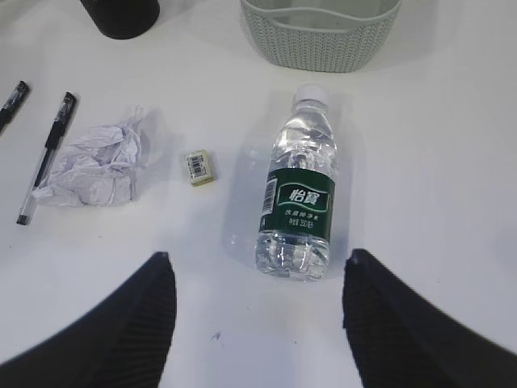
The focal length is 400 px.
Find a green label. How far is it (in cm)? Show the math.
Pixel: (299, 198)
Opposite edges: (265, 197), (332, 207)
Size in the image = √((332 − 265)² + (207 − 197)²) = 68 px
Actual size ≈ 5.6 cm
Depth = focal length × actual size / size in the image = 400 × 5.6 / 68 = 32.9 cm
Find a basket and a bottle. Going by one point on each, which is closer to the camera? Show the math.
Basket: pixel (315, 35), depth ≈ 36.0 cm
Bottle: pixel (292, 250), depth ≈ 30.4 cm
Depths: 30.4 < 36.0
Closer: bottle
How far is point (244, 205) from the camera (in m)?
0.38
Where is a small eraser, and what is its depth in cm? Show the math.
Pixel: (198, 161)
Opposite edges: (195, 151), (203, 183)
Size in the image = √((203 − 195)² + (183 − 151)²) = 33 px
Actual size ≈ 3.4 cm
Depth = focal length × actual size / size in the image = 400 × 3.4 / 33 = 41.2 cm
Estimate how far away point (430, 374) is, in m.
0.07
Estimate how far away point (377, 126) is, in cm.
39.5
